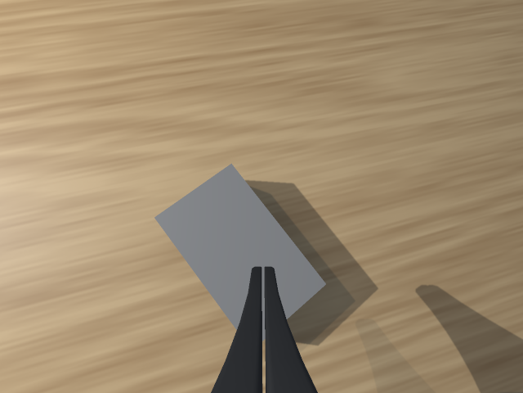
Question: Would lining up on the point at <279, 69> mean heading right?
Options: No | Yes
Answer: Yes

Question: Between the point at <498, 91> and the block, which lies closer to the gripper fingers?
Options: the block | the point at <498, 91>
Answer: the block

Question: How far forward must the end effector still travel before its fingertips draw level with the point at <498, 155>?
Options: 2.4 cm | 4.2 cm | 12.7 cm | 7.3 cm
Answer: 12.7 cm

Question: Along the viewing direction, how far away is the point at <279, 69>?
Options: 5.3 cm | 44.0 cm | 10.8 cm | 21.8 cm
Answer: 21.8 cm

Question: how much left or right till im lined up with the point at <498, 155>
Options: right by 17.8 cm | left by 17.8 cm
Answer: right by 17.8 cm

